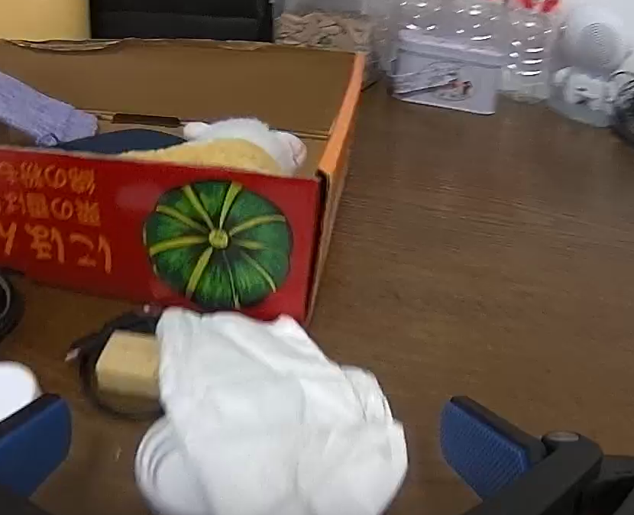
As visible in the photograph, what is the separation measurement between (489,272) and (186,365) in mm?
179

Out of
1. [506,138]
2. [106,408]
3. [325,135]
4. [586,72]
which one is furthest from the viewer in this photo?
[586,72]

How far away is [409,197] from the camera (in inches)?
14.22

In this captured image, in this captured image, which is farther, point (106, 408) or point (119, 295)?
point (119, 295)

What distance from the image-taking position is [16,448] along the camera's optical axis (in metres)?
0.096

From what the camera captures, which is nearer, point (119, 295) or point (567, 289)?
point (119, 295)

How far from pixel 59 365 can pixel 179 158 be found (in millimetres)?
100

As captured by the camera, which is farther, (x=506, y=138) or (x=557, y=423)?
(x=506, y=138)

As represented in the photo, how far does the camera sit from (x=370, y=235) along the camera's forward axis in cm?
31.5

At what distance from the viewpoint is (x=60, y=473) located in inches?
6.45

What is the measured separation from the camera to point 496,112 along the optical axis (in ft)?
1.822

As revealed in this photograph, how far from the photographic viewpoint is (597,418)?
0.686 feet

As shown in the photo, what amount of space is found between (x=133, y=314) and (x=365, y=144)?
0.264 metres

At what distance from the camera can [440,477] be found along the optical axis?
18.2 cm

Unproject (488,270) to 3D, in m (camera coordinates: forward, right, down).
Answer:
(0.296, 0.092, 0.007)

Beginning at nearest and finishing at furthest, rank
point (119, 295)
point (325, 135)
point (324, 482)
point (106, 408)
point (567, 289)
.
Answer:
point (324, 482) < point (106, 408) < point (119, 295) < point (567, 289) < point (325, 135)

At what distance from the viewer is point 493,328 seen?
0.255m

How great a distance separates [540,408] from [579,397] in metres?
0.022

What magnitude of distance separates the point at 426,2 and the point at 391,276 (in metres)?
0.415

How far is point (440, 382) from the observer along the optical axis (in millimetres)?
222

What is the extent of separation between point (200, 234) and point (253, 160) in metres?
0.044

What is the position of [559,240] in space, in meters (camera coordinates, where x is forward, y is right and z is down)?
(0.335, 0.153, -0.011)

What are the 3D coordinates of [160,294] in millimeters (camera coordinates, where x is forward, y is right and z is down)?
(235, -67, 16)
